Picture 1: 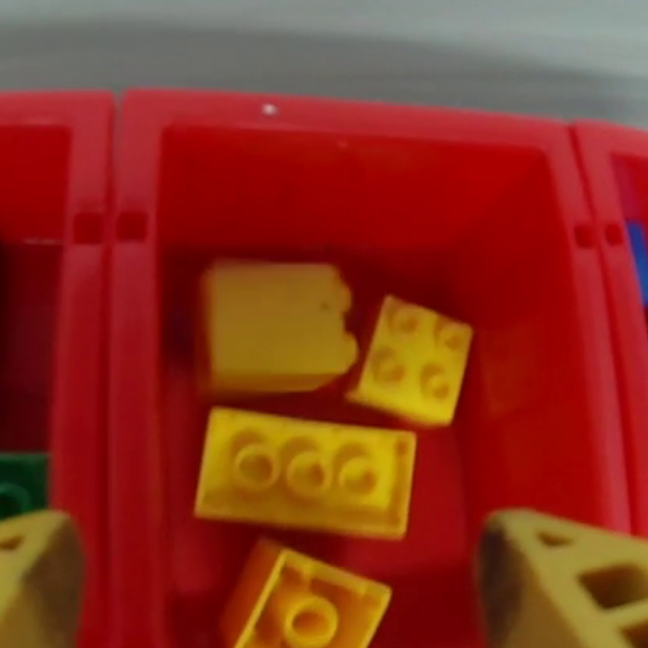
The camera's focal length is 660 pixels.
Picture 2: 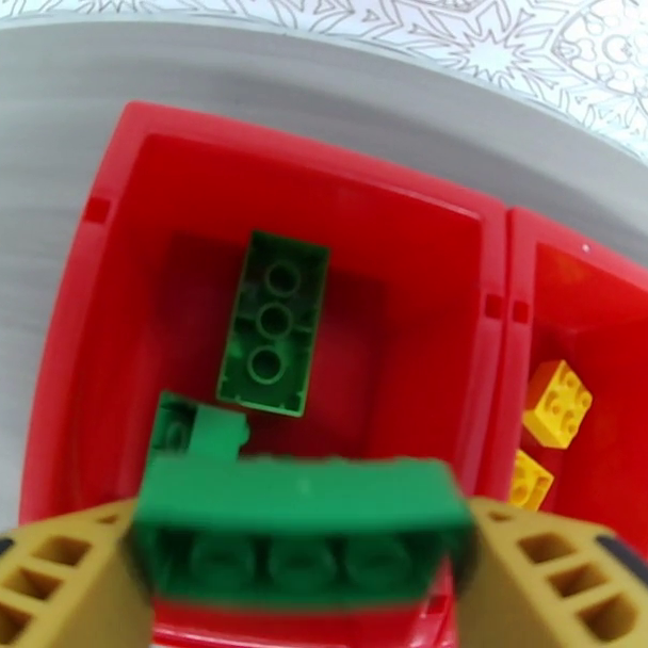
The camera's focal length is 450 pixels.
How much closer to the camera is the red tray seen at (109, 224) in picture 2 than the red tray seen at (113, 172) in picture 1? 3.7 centimeters.
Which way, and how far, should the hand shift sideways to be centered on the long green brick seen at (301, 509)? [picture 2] Left 0.1 centimeters.
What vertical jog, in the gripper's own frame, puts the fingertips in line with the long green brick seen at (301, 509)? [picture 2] Up 2.0 centimeters.
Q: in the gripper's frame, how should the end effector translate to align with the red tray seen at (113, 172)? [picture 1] Left 3.5 centimeters, then up 3.3 centimeters.
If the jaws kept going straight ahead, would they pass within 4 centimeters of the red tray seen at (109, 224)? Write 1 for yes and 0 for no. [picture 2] 0
